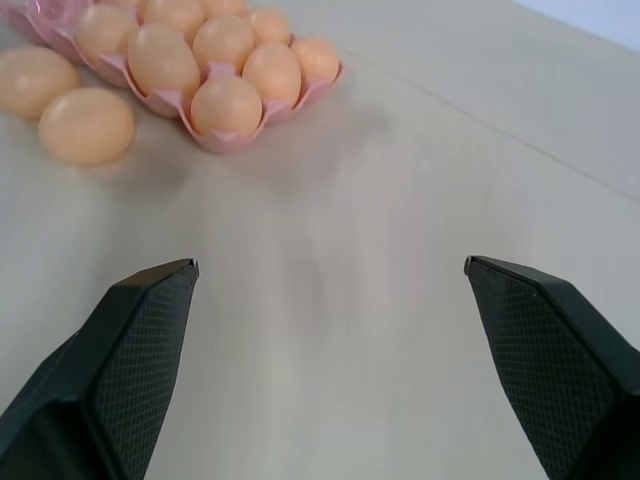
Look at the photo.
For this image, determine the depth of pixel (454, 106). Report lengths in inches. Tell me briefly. The camera is 12.8 in from pixel (454, 106).
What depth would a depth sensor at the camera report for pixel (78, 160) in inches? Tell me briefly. Pixel (78, 160) sits about 8.1 in away.
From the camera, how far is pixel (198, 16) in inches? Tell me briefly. I'd estimate 10.4 in.
